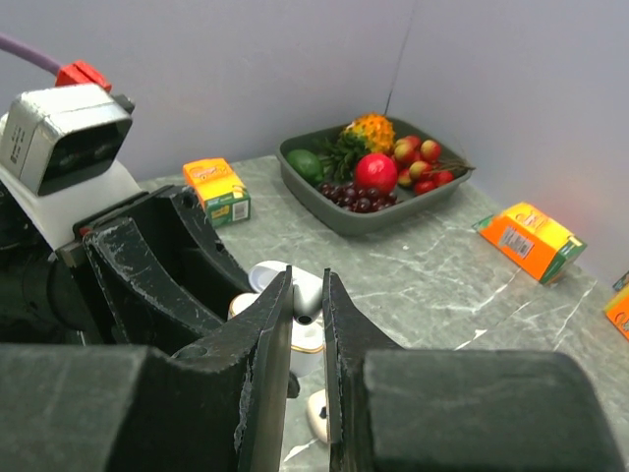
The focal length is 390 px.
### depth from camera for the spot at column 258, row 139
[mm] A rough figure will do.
793

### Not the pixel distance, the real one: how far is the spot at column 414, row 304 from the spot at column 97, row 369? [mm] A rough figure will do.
558

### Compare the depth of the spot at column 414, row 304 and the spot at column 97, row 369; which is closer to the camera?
spot at column 97, row 369

